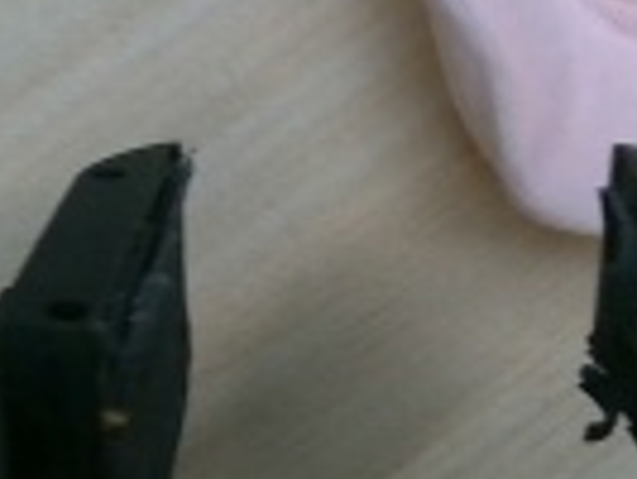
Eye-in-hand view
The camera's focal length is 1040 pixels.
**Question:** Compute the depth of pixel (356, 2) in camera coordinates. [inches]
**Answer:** 5.6

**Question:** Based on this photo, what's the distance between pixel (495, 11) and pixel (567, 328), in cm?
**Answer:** 4.2

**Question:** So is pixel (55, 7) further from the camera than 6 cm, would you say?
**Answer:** Yes

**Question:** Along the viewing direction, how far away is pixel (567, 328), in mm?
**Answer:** 133

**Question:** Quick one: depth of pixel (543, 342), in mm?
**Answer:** 133

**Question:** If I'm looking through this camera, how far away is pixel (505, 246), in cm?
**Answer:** 13.5

